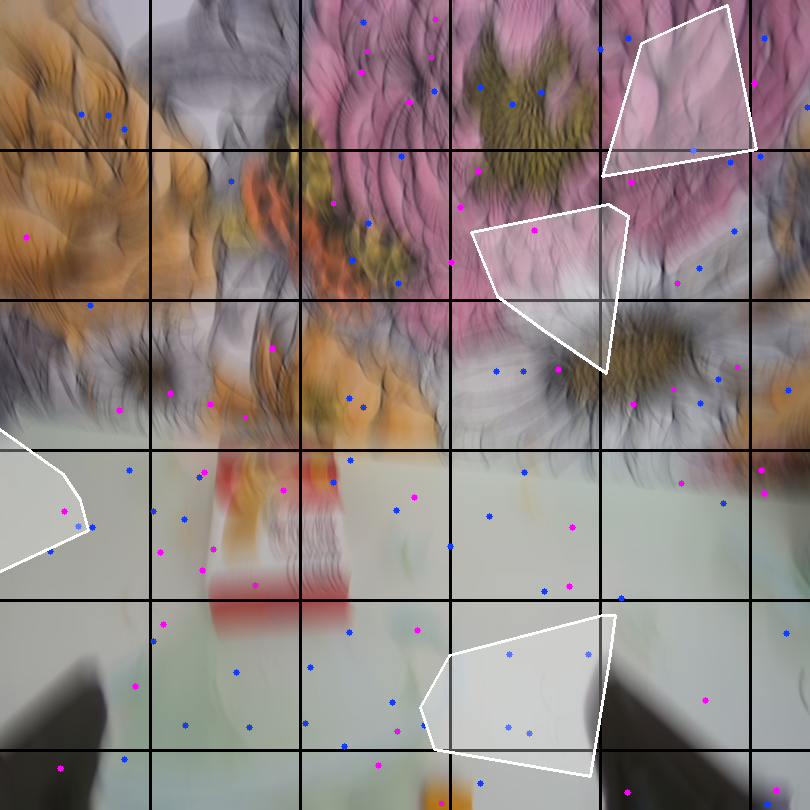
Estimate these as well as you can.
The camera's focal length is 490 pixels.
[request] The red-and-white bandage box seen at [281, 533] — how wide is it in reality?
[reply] Around 10.0 centimeters.
